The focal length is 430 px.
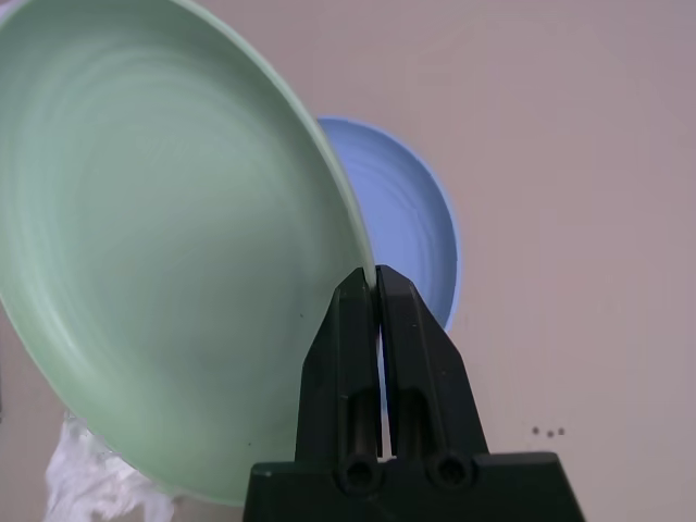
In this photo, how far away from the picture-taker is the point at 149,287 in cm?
17.4

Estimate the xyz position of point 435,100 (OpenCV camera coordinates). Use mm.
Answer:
(59, -105, 276)

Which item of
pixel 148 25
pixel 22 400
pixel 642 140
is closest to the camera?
pixel 148 25

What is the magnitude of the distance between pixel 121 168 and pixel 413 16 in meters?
0.24

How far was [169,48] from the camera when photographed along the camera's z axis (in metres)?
0.14

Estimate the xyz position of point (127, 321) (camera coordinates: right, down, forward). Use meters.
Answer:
(-0.092, 0.025, 0.182)

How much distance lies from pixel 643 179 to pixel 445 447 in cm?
22.1

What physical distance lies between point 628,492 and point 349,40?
316 mm

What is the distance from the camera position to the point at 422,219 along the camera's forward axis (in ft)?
0.79

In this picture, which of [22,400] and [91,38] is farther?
[22,400]

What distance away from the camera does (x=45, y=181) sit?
0.557 ft

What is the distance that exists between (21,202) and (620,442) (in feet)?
0.90

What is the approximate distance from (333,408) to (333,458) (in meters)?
0.01

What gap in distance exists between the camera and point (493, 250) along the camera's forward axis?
0.765 feet

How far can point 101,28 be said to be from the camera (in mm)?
143

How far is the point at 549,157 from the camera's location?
0.797 ft

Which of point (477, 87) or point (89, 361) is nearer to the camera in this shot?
point (89, 361)

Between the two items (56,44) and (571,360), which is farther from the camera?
(571,360)

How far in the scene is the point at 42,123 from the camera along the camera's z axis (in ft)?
0.53

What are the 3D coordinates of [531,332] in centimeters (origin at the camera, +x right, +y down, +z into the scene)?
(9.4, 3.5, 21.4)

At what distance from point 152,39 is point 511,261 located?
0.19m

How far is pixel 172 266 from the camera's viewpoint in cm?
16.7

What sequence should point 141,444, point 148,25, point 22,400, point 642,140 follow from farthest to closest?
1. point 22,400
2. point 642,140
3. point 141,444
4. point 148,25
